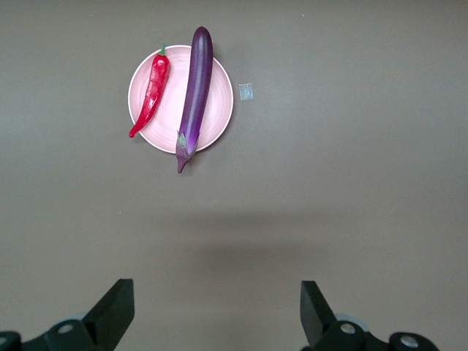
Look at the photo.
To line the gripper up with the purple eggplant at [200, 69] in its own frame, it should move 51 mm left and 221 mm up.
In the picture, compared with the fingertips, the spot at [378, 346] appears lower.
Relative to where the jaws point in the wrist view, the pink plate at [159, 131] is 119 mm up.
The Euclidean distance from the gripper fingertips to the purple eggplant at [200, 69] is 408 mm.
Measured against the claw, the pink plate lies left.
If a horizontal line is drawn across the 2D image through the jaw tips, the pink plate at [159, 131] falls above it.
